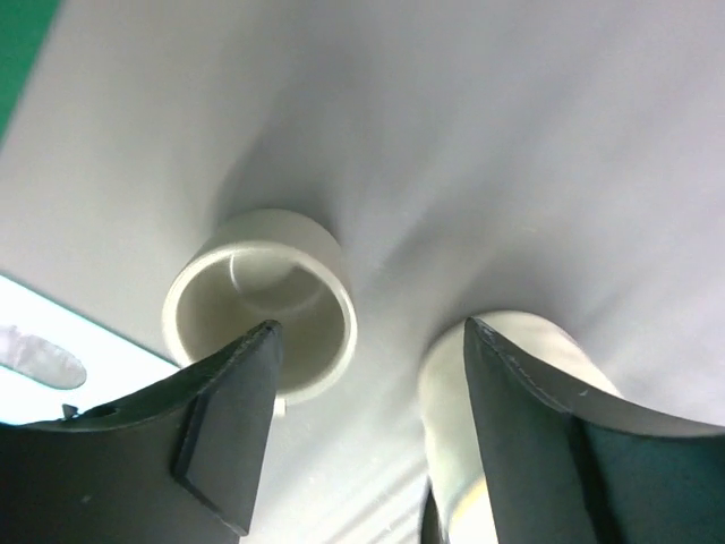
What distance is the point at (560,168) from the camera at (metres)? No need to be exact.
0.19 meters
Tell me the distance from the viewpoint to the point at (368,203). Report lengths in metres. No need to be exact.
0.19 meters
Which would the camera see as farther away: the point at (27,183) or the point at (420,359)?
The point at (420,359)
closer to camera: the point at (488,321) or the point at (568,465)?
The point at (568,465)
